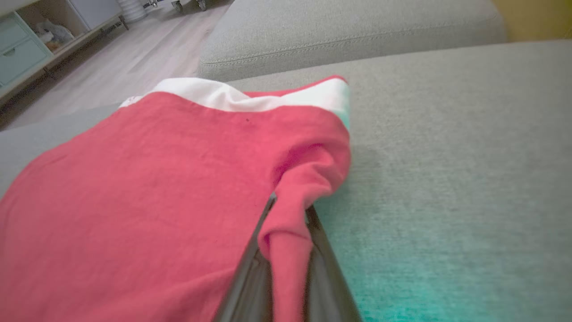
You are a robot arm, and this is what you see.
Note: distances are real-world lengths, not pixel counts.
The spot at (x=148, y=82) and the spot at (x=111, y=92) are 240 mm apart.
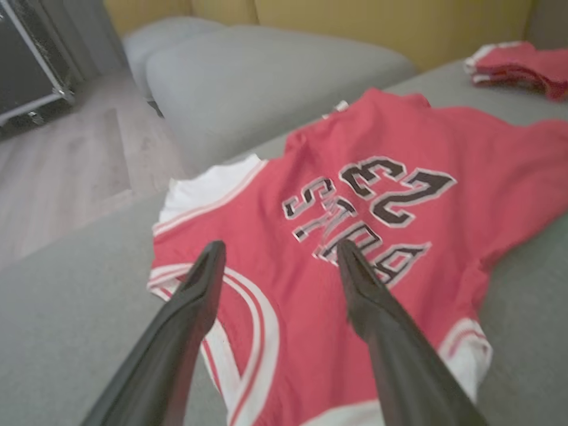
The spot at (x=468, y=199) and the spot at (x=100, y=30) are 3617 mm apart.
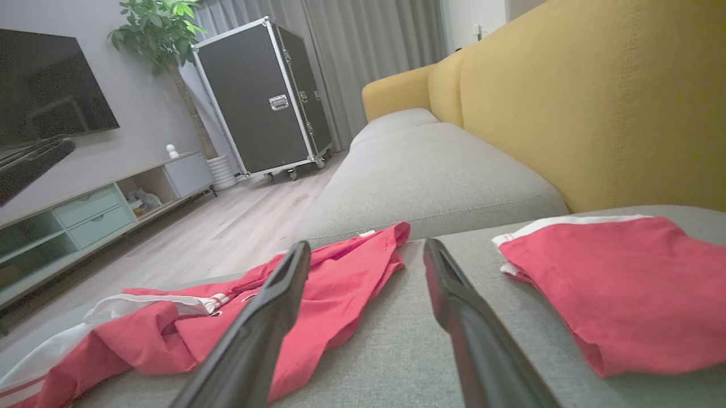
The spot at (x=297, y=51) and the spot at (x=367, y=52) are 871 mm apart.
